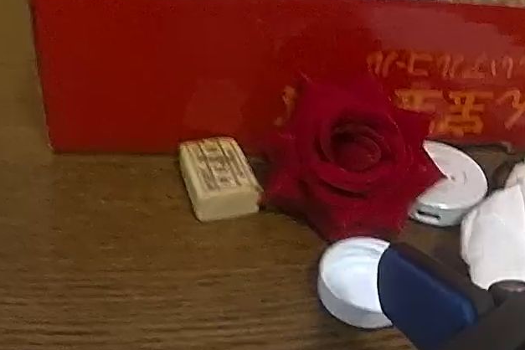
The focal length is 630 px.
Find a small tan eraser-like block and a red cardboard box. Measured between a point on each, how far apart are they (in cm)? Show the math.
Small tan eraser-like block: pixel (219, 181), depth: about 21.2 cm
Red cardboard box: pixel (226, 80), depth: about 22.0 cm
Offset across the image: about 3.4 cm
Depth offset = 22.0 - 21.2 = 0.8 cm
Straight-line distance = sqrt(offset across the image^2 + depth offset^2) = sqrt(3.4^2 + 0.8^2) = 3.5 cm
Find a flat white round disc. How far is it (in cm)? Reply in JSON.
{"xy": [456, 185], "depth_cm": 21.1}
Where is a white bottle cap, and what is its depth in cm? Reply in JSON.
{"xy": [352, 279], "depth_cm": 17.5}
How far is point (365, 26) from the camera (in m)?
0.21
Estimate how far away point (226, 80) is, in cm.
22.0
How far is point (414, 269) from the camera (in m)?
0.12
